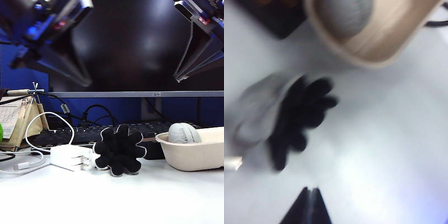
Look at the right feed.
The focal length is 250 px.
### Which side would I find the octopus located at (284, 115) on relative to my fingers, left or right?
Left

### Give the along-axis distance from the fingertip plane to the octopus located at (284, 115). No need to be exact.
4 inches

